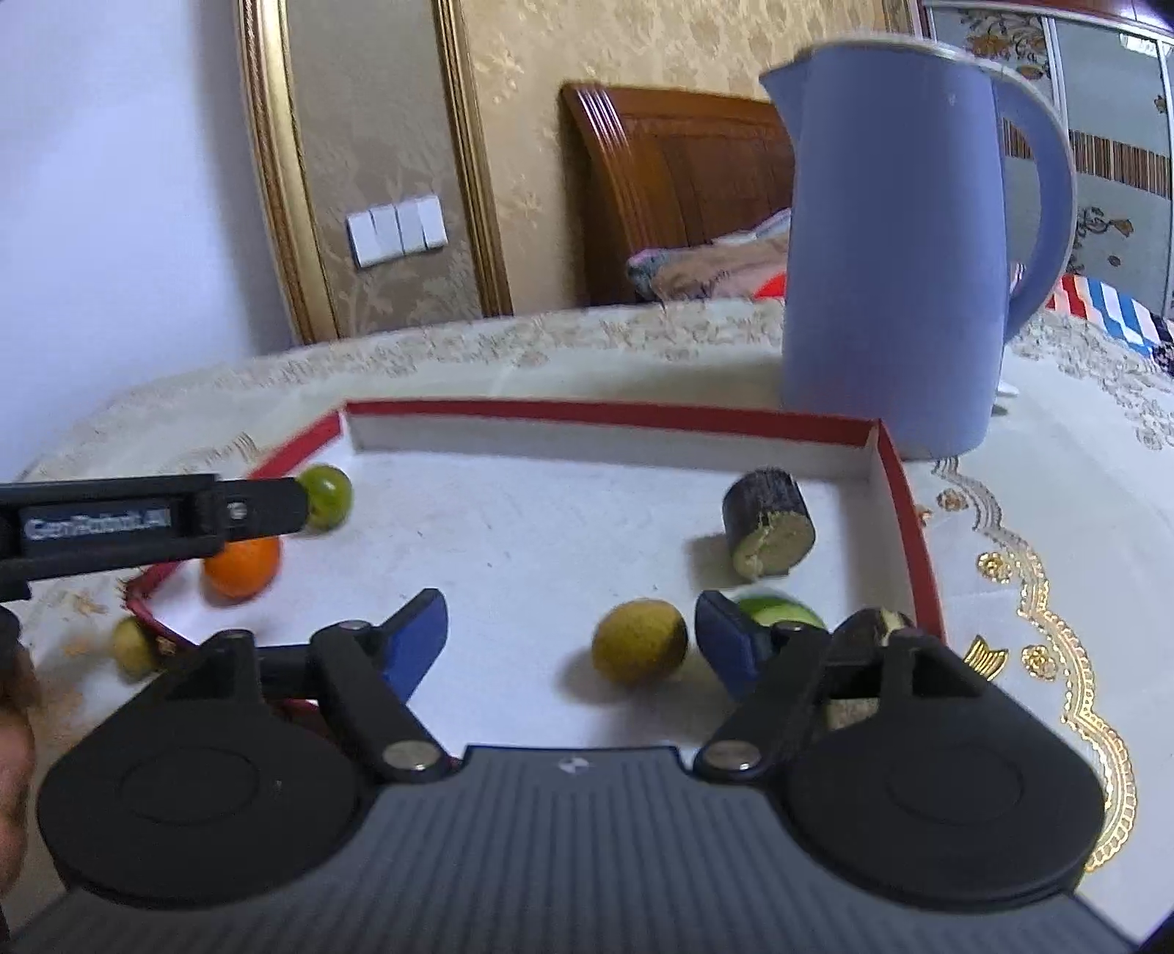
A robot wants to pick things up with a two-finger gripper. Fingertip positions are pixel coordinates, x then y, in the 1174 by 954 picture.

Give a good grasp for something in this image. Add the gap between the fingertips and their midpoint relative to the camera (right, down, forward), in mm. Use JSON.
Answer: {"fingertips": [[697, 556], [825, 537]], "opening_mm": 55, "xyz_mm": [77, 33, 211]}

